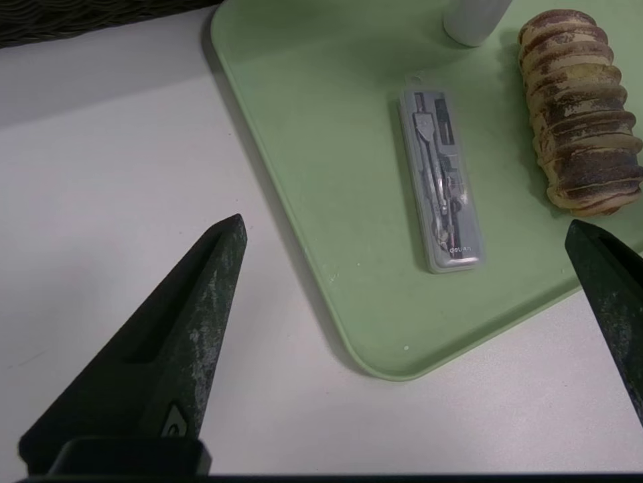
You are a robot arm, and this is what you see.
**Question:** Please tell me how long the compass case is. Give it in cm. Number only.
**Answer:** 12.1

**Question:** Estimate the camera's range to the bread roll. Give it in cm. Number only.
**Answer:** 27.8

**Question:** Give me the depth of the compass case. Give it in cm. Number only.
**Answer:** 27.3

